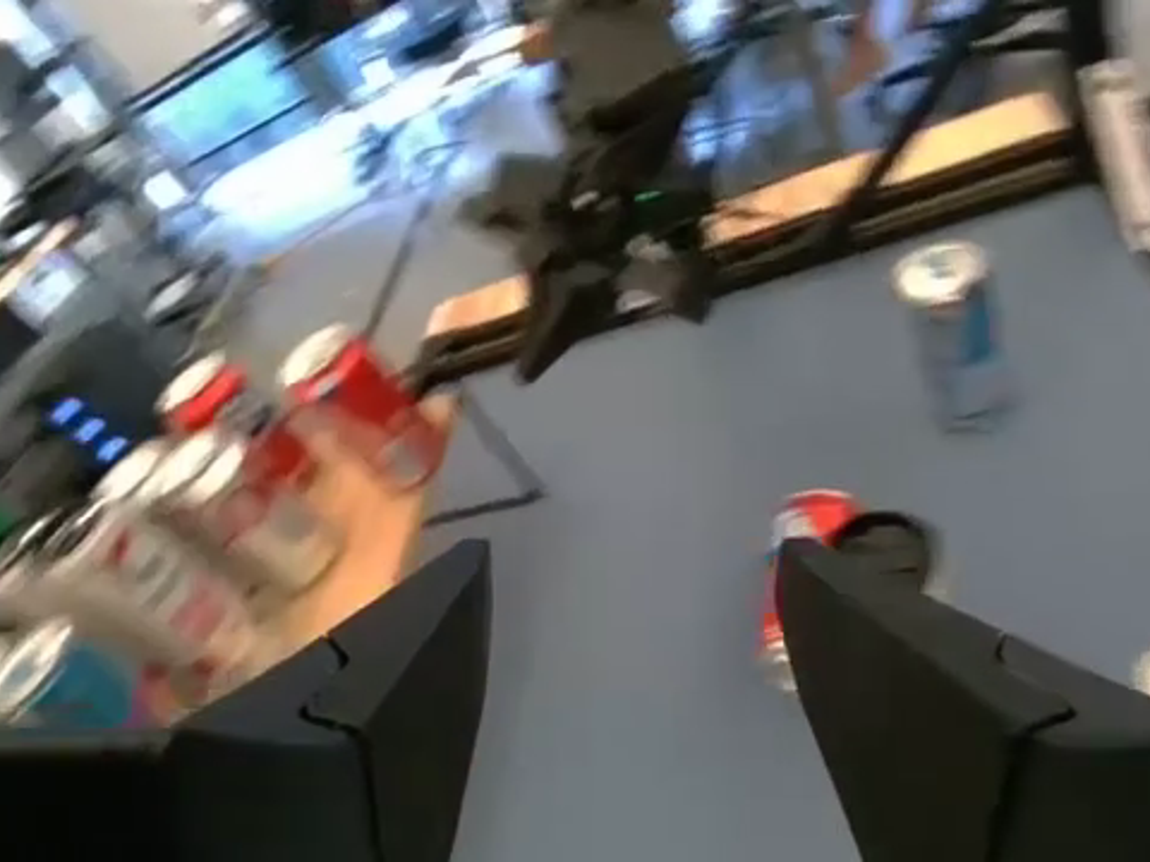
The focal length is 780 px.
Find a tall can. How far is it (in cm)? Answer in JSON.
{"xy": [252, 518], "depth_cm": 50.0}
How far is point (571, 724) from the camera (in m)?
0.552
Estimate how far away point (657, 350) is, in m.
0.824
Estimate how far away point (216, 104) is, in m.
3.725
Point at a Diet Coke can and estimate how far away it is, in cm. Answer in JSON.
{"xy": [818, 511], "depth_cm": 50.0}
